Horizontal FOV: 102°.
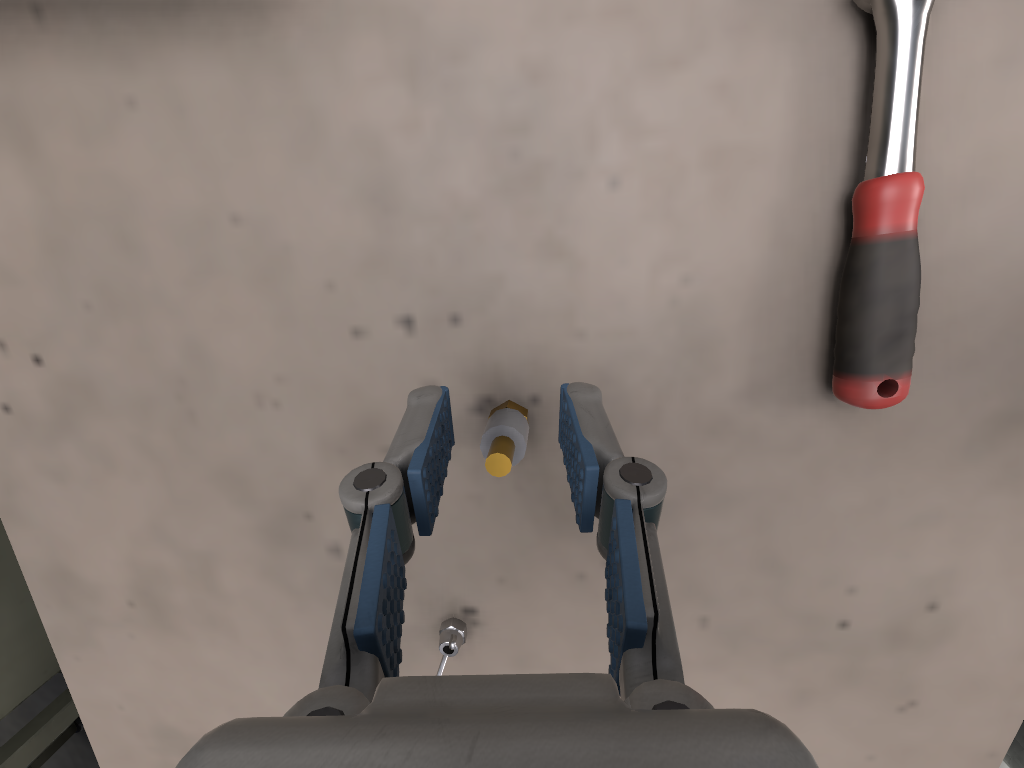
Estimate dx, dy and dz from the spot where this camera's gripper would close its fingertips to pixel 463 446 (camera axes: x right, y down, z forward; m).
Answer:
(-0.026, 0.019, 0.109)

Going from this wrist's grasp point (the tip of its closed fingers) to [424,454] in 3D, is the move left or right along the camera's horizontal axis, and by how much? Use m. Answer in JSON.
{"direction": "left", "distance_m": 0.021}

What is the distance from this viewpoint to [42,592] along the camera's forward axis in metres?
0.312

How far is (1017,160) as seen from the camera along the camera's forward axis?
0.590 ft

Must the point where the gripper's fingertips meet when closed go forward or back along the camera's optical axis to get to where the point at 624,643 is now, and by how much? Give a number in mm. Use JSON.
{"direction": "back", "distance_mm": 63}

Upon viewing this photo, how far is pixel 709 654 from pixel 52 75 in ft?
1.616

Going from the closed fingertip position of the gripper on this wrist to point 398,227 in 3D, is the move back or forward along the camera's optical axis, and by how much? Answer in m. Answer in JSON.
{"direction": "forward", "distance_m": 0.077}

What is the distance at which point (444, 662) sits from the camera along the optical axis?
0.881ft

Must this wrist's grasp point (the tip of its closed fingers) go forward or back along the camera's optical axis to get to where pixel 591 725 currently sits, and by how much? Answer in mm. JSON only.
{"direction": "back", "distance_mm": 89}

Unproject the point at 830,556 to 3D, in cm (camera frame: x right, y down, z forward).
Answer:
(18.7, 10.1, 24.3)

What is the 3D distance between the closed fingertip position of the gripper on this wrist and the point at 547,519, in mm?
137

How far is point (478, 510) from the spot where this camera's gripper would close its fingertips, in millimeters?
136

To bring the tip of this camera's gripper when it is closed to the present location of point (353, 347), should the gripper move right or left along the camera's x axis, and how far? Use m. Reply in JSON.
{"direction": "left", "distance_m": 0.087}

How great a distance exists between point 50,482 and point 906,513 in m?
0.536

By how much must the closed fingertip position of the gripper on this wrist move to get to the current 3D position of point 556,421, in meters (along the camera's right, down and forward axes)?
(0.027, 0.004, 0.099)

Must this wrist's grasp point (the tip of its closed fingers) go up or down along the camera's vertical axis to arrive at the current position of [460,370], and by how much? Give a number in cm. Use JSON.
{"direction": "up", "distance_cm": 2.5}

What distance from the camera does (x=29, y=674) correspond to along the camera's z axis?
741 millimetres

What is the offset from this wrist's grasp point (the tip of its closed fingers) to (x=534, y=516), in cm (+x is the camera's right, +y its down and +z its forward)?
(1.6, 6.4, 11.8)

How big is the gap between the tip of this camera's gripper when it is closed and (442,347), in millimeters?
106

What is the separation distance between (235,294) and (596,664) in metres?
0.325
